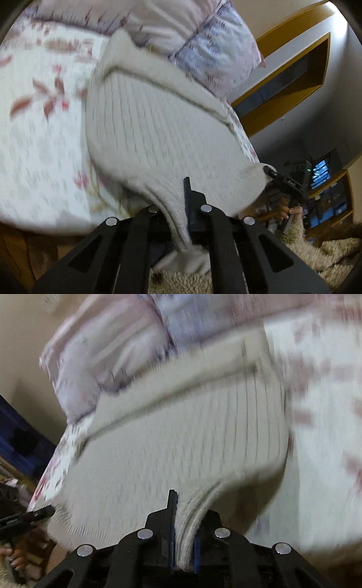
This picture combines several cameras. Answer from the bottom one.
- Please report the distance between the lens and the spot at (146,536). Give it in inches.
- 3 inches
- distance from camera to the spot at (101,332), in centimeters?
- 45 centimeters
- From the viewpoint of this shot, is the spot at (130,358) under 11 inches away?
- no
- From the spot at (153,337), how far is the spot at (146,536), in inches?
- 20 inches
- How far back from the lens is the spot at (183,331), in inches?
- 17 inches
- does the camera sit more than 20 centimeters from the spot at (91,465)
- yes
